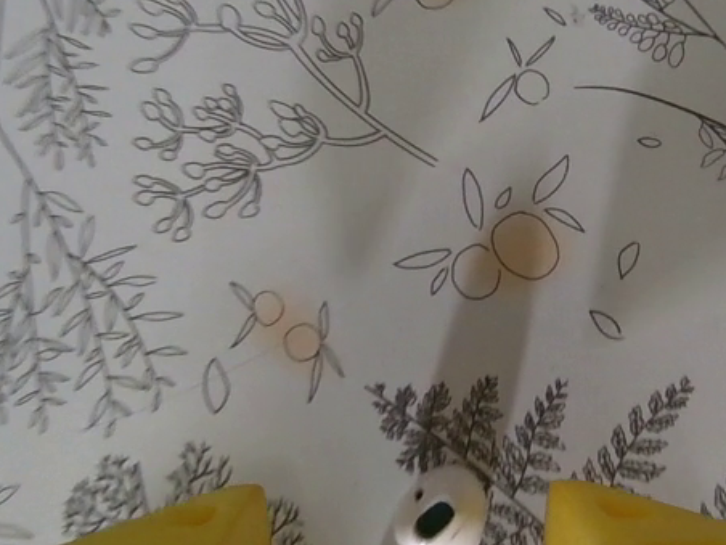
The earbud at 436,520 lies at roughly 0.094 metres from the camera.
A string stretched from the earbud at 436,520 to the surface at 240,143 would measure 0.076 metres.
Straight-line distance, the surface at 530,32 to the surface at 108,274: 0.092 metres.
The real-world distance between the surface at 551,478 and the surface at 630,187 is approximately 0.053 metres.
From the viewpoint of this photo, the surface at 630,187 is 0.110 metres away.
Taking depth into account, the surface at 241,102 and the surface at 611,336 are 0.082 metres apart.
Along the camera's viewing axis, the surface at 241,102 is 0.123 metres out.
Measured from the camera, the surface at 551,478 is 0.104 metres away.
